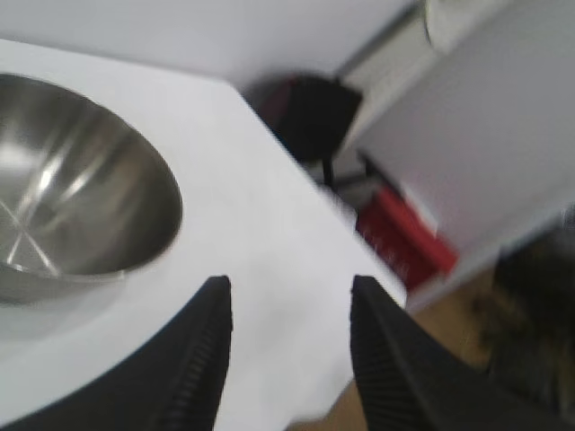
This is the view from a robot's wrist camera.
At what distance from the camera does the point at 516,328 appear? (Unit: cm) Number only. 269.6
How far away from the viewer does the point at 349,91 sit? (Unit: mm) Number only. 1396
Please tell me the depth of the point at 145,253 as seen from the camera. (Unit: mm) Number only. 383
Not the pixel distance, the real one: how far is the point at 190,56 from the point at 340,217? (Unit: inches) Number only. 16.2
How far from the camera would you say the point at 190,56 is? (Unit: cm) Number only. 83.0
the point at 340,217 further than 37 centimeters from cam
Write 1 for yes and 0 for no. 1
